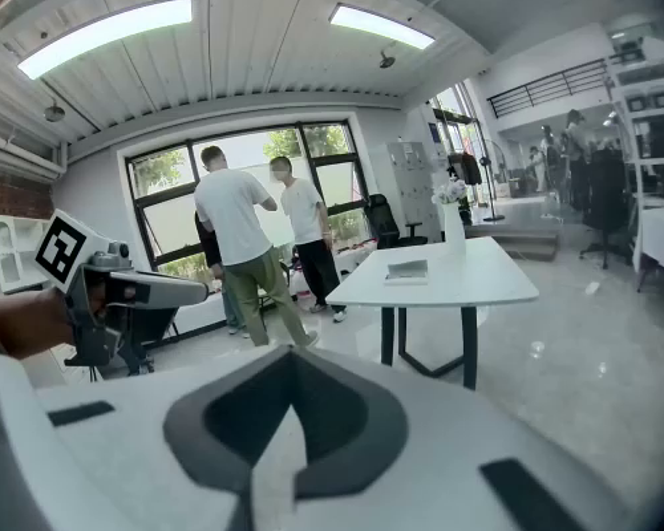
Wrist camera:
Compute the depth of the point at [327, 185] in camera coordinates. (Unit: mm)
3127 mm
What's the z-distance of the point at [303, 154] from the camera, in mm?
2814 mm
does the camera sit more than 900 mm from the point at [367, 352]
yes
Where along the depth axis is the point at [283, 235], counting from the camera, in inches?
114.8 in
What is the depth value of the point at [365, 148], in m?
2.992 m
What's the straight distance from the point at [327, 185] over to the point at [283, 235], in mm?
1118 mm
